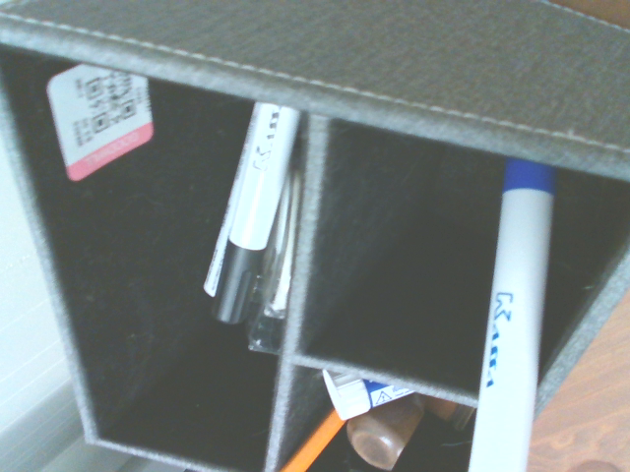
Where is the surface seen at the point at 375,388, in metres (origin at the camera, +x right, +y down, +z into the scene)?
(0.022, 0.060, 0.227)

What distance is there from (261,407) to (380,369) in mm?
104

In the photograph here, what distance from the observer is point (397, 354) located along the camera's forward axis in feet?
0.669

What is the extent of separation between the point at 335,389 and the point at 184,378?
3.76 inches

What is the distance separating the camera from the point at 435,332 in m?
0.215

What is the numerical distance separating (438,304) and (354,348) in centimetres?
4.4

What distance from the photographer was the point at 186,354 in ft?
0.973

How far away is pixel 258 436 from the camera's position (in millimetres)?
271

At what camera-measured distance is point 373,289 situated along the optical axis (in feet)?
0.749

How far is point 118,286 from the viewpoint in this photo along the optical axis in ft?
0.736

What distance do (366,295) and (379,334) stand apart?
2.0 centimetres

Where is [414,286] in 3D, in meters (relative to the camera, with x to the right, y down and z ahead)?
(0.039, 0.022, 0.234)

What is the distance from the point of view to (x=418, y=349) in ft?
0.680

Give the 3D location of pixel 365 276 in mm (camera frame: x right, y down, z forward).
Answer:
(19, 18, 230)

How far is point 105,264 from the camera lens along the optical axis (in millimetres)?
212

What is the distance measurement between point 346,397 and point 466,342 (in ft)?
0.161

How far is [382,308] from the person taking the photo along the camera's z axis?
22.1 cm
